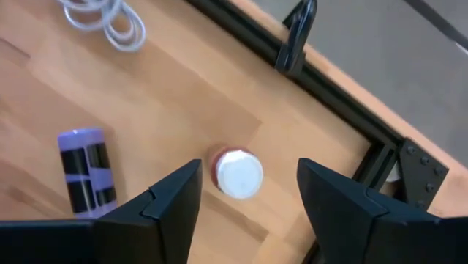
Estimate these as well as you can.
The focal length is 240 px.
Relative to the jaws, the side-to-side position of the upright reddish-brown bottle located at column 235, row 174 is 9mm left.
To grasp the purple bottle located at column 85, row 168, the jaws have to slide left.
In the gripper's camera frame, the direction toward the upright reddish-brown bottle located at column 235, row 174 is down.
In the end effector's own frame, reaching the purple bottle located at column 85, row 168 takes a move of 126mm left, 38mm down and 67mm forward.
